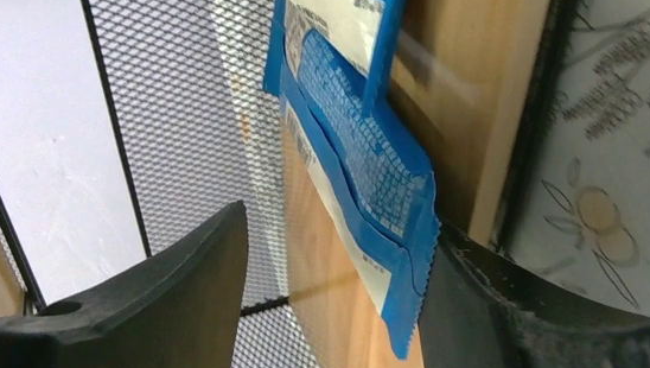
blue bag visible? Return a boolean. true
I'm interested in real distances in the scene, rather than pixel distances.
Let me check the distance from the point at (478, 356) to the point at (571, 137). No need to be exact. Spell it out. two inches
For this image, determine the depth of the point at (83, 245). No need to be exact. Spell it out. eighteen inches
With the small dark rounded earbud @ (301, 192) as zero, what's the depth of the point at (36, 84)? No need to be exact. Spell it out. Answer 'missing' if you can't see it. missing
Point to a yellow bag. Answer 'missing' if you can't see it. missing
